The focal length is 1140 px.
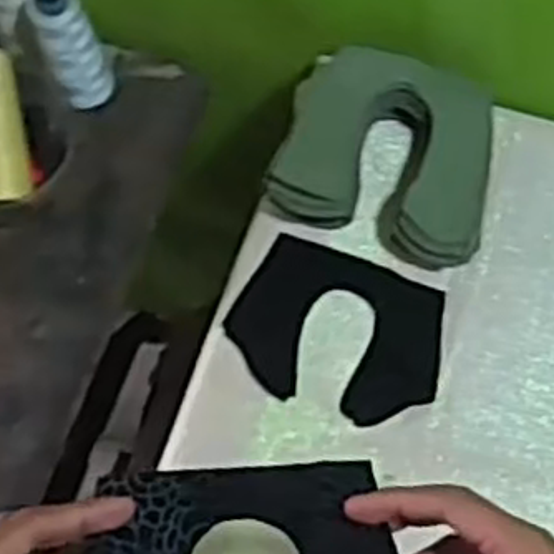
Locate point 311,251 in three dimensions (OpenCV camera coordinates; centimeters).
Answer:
(2.5, -1.9, 84.3)

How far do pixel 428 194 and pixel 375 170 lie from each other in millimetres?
84

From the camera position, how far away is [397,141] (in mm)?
883

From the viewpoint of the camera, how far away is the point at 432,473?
792 millimetres

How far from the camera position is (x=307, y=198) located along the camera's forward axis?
0.830 meters

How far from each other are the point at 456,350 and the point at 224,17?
1.022ft

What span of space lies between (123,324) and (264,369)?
78.7cm

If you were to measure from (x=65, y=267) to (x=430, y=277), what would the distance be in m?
0.271

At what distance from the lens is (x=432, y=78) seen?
0.820 metres

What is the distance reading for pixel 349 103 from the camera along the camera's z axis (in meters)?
0.819

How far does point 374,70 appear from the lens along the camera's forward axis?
82.4 centimetres

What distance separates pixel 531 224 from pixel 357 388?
0.185 metres

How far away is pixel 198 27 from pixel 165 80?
0.160 ft

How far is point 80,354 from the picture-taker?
855 millimetres

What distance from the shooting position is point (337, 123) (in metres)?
0.823

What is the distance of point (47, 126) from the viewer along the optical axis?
2.934 ft

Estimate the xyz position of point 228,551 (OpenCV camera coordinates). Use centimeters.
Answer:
(-3.2, 18.1, 75.4)

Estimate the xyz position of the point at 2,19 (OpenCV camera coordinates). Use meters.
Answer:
(-0.198, -0.187, 0.863)
